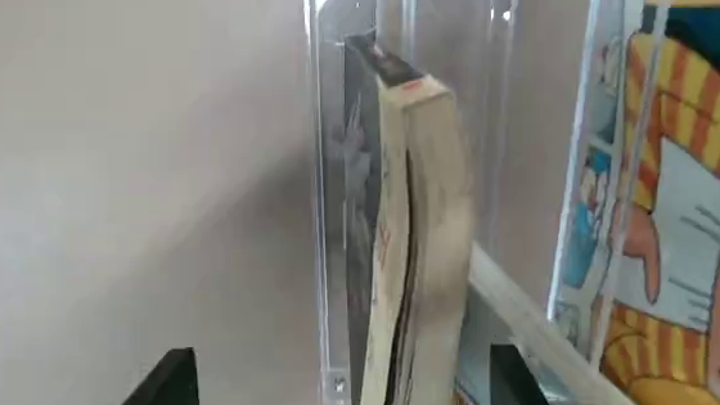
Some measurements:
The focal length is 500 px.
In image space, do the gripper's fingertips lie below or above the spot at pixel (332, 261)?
The gripper's fingertips appear below the spot at pixel (332, 261) in the 2D image.
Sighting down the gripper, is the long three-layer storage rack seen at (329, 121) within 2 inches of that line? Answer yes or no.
No.
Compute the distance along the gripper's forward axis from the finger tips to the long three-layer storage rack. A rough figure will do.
7 inches.
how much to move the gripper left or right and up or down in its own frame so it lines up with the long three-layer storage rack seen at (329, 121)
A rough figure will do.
1 inch left, 3 inches up.
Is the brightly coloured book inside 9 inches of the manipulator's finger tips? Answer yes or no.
Yes.
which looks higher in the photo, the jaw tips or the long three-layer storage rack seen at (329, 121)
The long three-layer storage rack seen at (329, 121) is higher in the photo.
